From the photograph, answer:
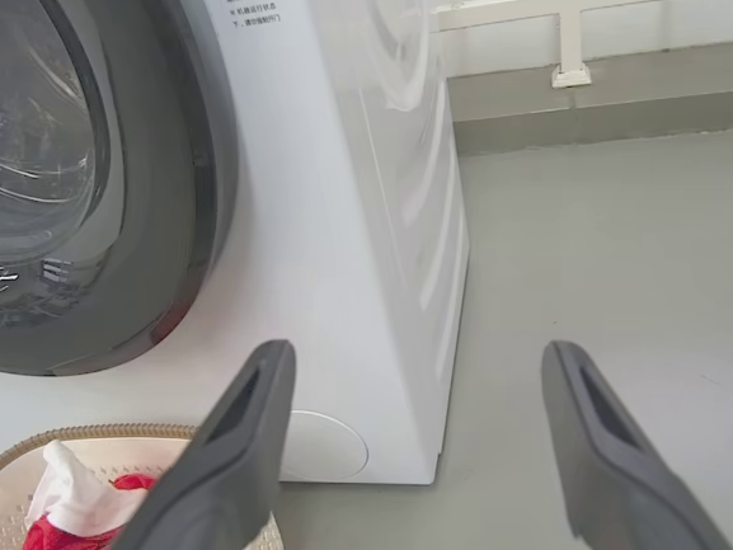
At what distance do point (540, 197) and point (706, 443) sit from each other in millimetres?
551

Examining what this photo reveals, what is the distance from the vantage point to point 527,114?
1.149 m

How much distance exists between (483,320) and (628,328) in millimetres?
178

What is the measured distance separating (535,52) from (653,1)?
235 millimetres

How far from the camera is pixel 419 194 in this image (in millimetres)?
593

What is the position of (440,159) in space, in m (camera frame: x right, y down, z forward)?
(0.084, -0.132, 0.718)

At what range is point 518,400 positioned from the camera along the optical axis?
683 millimetres

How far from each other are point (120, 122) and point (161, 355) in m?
0.222

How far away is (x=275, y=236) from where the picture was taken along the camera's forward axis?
0.445 m

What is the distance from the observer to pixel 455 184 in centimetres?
80.5

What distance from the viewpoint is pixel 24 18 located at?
1.354 feet

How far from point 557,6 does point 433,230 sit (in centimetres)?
72.6

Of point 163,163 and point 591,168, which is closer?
point 163,163

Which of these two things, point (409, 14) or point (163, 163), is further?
point (409, 14)

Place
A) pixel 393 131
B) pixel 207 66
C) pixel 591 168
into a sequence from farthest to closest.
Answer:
1. pixel 591 168
2. pixel 393 131
3. pixel 207 66

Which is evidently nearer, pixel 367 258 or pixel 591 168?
pixel 367 258

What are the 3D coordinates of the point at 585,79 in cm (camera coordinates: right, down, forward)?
(41.4, -37.1, 118.1)

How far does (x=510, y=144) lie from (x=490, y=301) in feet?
1.558

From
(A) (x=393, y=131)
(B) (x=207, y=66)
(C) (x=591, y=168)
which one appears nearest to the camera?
(B) (x=207, y=66)

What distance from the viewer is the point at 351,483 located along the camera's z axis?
64.0cm

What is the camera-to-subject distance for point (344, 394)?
528 mm

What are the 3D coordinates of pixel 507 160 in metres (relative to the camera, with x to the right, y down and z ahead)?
(0.269, -0.218, 1.194)

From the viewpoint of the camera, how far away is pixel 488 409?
68.3 centimetres
